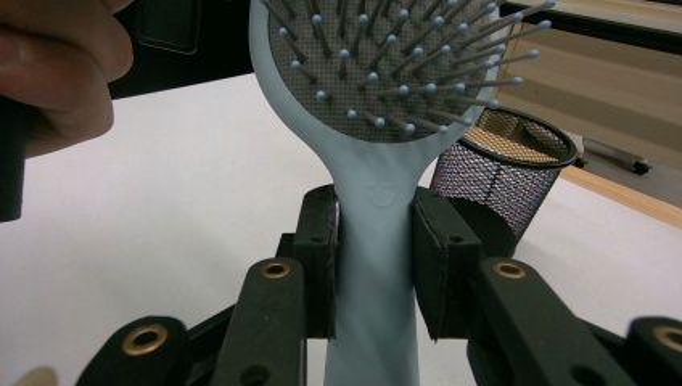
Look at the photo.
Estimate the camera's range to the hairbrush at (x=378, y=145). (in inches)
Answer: ~3.6 inches
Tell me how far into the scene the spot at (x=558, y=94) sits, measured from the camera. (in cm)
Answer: ~126.7 centimeters
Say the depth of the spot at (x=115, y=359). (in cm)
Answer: ~5.2 centimeters
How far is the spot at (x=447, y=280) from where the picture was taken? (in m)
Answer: ~0.075 meters
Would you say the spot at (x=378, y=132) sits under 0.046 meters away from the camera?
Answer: no
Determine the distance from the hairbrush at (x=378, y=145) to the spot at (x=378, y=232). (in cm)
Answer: ~2.3 centimeters
